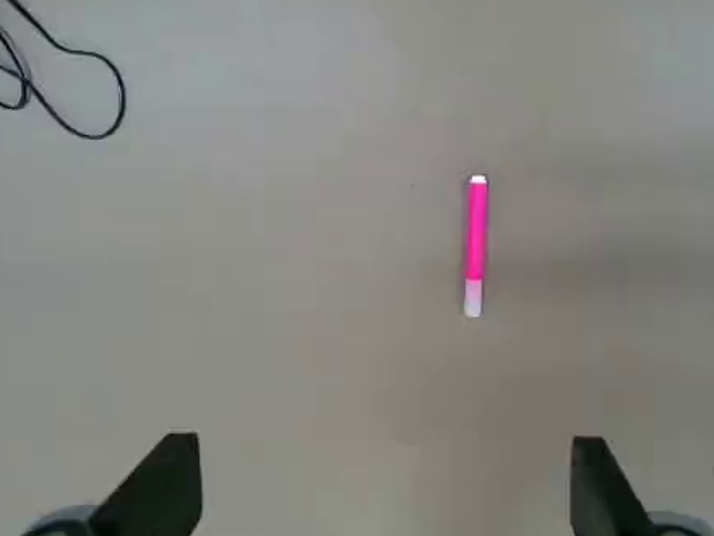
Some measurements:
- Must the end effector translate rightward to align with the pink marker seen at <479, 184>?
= Yes.
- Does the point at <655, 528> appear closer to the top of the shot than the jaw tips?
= No.
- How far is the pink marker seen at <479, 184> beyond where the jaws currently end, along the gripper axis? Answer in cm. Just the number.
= 42.6
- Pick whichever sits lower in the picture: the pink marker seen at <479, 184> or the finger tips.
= The finger tips.
